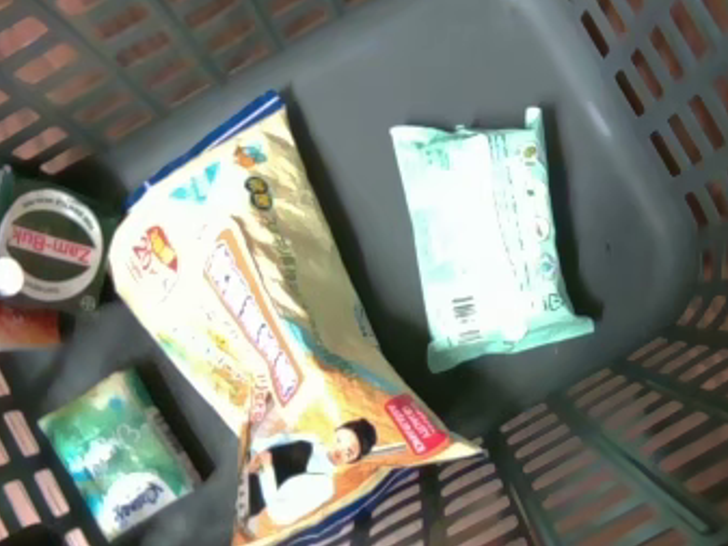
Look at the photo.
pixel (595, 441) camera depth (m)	0.260
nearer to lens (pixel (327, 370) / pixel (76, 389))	pixel (327, 370)
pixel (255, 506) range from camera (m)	0.323
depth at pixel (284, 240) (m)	0.337
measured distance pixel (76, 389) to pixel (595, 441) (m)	0.282
